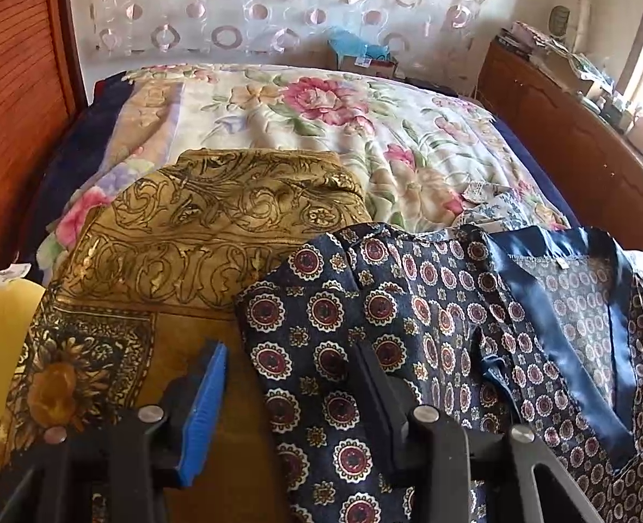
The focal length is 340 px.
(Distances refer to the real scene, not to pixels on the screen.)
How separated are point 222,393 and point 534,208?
0.98 meters

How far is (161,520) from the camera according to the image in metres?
0.04

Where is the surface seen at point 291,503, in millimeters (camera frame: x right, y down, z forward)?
(-7, 71, 80)

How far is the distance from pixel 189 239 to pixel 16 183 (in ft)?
2.28

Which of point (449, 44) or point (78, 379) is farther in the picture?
point (449, 44)

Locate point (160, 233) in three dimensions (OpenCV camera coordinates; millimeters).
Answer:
(-70, -12, 134)

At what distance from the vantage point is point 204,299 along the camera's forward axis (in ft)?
0.40

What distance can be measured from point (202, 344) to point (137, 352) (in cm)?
2.5

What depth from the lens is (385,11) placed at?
1408 mm

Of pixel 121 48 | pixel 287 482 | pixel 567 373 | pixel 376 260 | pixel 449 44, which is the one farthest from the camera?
pixel 449 44

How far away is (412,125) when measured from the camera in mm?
931

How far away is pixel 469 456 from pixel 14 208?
80.7 centimetres

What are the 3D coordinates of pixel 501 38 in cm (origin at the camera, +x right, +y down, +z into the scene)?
(115.3, -136.2, 150.7)

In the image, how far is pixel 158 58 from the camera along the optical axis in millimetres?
1388

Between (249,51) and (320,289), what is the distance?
1.81 m

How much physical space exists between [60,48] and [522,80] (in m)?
2.09

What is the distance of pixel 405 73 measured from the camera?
5.584ft

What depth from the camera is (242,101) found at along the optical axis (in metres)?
0.83

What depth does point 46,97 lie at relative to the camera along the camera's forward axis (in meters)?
0.53

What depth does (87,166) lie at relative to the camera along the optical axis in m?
0.50

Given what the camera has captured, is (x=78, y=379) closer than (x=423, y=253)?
Yes

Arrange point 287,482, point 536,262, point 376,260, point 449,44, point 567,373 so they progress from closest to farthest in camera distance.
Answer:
1. point 287,482
2. point 376,260
3. point 567,373
4. point 536,262
5. point 449,44

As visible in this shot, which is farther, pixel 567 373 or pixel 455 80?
pixel 455 80
